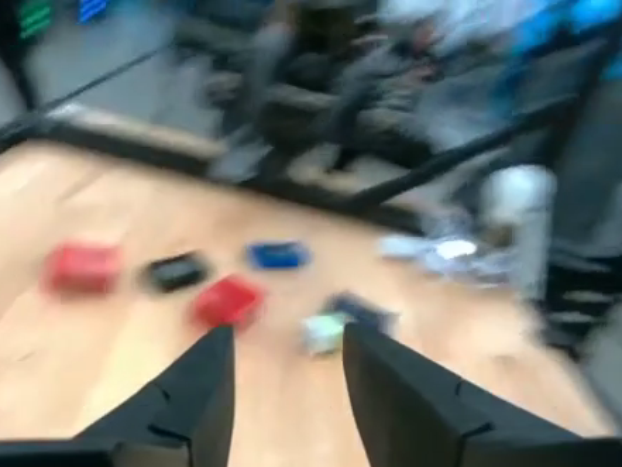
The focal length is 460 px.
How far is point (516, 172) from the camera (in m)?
0.587
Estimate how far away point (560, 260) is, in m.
0.716
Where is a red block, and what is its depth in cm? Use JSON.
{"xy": [227, 304], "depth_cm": 41.3}
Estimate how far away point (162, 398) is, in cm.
6.9
